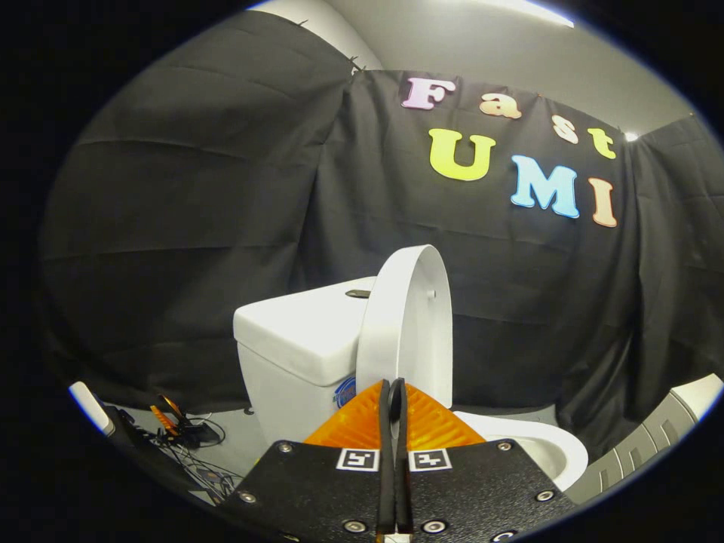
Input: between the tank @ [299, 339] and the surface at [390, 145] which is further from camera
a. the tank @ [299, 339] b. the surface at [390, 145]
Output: b
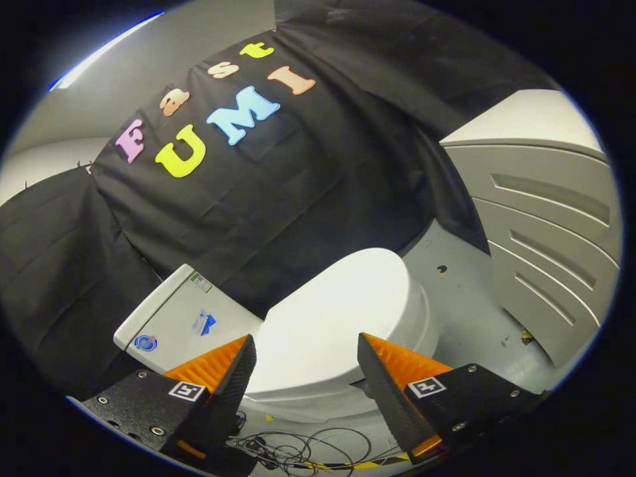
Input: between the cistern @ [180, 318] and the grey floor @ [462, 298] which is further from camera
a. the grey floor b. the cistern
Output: a
